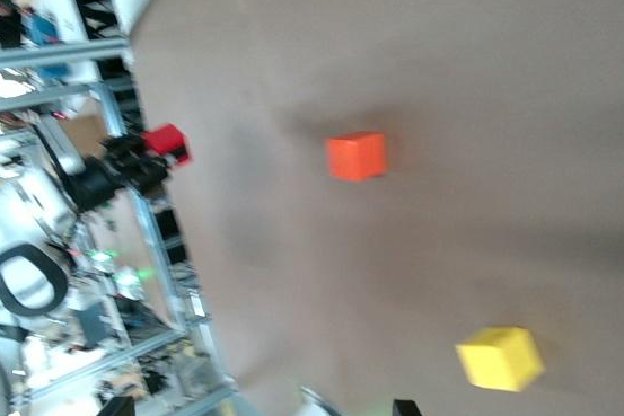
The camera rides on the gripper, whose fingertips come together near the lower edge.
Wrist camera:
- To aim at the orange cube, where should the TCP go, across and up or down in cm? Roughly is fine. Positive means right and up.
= (9, 13)
